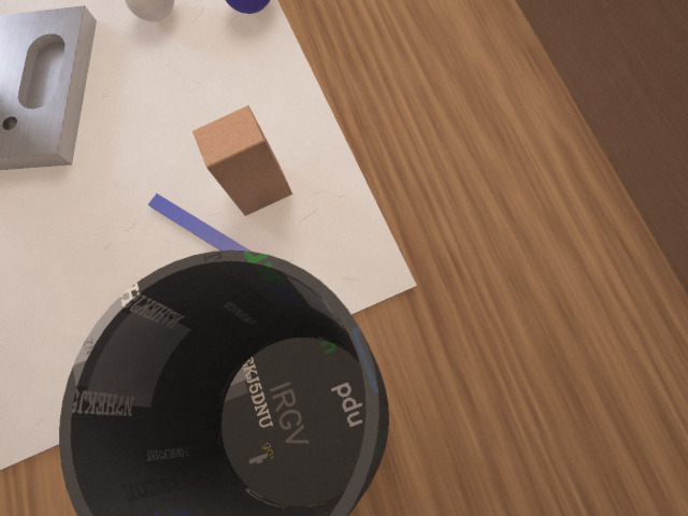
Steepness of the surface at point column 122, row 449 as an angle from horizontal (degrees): 90 deg
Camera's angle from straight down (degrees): 20 deg
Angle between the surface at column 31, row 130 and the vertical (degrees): 90 deg
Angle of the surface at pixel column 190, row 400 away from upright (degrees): 3 deg
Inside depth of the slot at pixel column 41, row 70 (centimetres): 0.9 centimeters
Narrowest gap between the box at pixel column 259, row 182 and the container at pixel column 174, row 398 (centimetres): 8.8 centimeters
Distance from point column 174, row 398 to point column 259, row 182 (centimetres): 14.8 centimeters
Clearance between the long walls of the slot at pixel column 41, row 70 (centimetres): 3.4 centimeters
